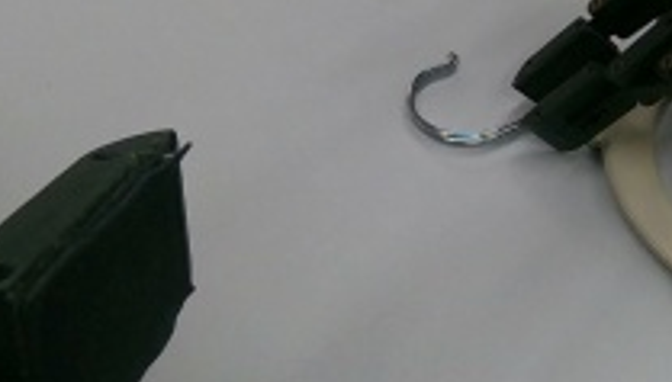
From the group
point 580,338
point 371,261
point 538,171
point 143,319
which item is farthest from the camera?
point 538,171

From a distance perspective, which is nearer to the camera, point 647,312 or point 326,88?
point 647,312

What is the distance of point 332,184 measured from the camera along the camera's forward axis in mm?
268

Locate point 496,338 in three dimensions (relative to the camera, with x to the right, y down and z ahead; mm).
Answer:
(52, 47, 225)

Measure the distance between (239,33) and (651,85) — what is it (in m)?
0.187

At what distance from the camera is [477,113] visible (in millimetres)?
289

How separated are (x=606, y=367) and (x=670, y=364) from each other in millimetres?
21

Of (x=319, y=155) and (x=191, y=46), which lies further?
(x=191, y=46)

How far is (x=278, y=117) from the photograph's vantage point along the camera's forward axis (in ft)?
0.961

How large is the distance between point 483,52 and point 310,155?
0.099 m

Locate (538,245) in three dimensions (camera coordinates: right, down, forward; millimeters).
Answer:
(72, 19, 246)

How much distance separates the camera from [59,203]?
79 mm

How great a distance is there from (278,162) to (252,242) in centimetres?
3.8

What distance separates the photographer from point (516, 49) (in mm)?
313

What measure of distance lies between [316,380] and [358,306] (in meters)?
0.028

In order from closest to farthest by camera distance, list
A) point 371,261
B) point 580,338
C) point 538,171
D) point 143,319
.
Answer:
point 143,319 → point 580,338 → point 371,261 → point 538,171

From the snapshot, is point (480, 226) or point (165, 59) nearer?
point (480, 226)

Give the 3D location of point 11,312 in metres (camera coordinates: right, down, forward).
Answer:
(-0.028, 0.011, 0.065)

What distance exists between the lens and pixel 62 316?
71 millimetres

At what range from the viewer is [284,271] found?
0.806 feet

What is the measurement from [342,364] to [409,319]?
0.026 m

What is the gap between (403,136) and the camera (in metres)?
0.283

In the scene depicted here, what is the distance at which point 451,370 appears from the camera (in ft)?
0.720
